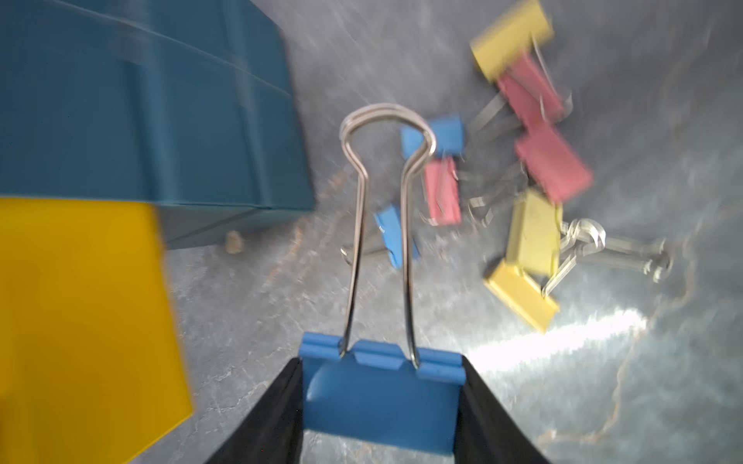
Input: To pass between the blue binder clip at (x=377, y=397) and the pink clip at (x=555, y=166) without going around either, which side of the pink clip at (x=555, y=166) should the fingers skim past, right or left?
Output: Left.
Input: Seen by the camera, which item is not farther left, the blue binder clip at (x=377, y=397) or the pink clip at (x=555, y=166)?
Output: The pink clip.
Input: If the photo is rotated 90 degrees clockwise, which ends up farther left: the pink clip at (x=555, y=166) or the blue binder clip at (x=377, y=397)?
Output: The blue binder clip.
Input: To get the yellow clip at (x=509, y=282) sharp after focusing on the blue binder clip at (x=377, y=397), would the focus have to move farther out?
Output: Yes.
Input: If this photo were flipped horizontally, which side would the yellow clip at (x=509, y=282) be on, right or left?
Output: Left.
Input: Turn the image upside down: which of the blue binder clip at (x=377, y=397) or the pink clip at (x=555, y=166) would now appear lower?
Output: The pink clip.
